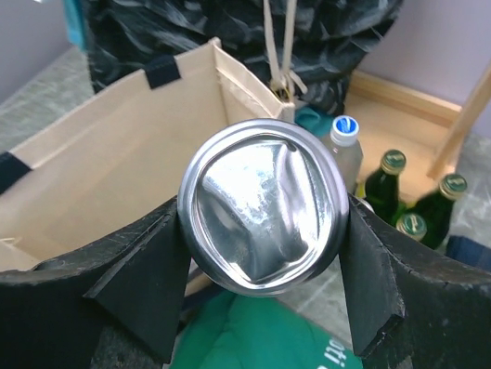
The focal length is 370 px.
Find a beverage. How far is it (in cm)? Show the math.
Pixel: (412, 225)
Edges: (400, 218), (425, 232)
Size in pixels = √((425 - 400)² + (232 - 218)²) = 29 px
Real size ≈ 2.8 cm
Depth = focal length × real size / size in pixels = 370 × 2.8 / 29 = 35.7 cm
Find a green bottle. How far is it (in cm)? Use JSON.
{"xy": [379, 189], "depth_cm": 46.1}
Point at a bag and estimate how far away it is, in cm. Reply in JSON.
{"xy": [83, 178], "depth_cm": 41.5}
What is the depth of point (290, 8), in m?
0.466
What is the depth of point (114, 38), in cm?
51.9
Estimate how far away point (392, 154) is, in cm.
42.5
